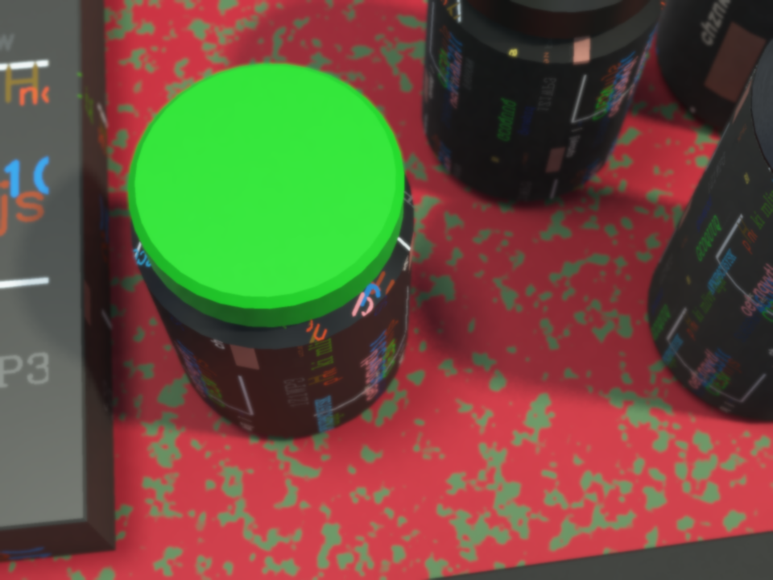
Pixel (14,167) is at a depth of 34.9 cm.
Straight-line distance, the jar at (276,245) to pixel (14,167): 11.2 cm.
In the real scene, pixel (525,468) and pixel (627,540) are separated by 3.5 cm, point to point.
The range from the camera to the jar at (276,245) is 27.4 cm.
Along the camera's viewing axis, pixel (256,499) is 35.2 cm out.
